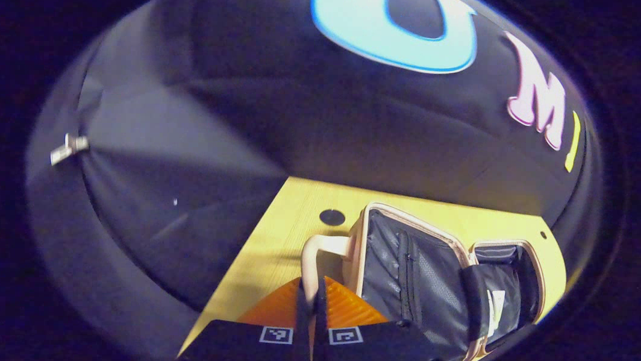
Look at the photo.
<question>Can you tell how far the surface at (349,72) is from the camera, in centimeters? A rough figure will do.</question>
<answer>26 centimeters.</answer>
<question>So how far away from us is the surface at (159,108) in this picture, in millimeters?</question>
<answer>260 millimeters.</answer>
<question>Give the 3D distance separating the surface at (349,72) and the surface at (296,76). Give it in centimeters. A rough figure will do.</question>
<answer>9 centimeters.</answer>
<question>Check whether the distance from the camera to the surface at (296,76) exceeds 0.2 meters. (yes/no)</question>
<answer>Yes.</answer>
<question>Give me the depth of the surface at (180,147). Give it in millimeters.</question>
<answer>318 millimeters.</answer>
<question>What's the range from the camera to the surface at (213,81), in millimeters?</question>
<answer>286 millimeters.</answer>
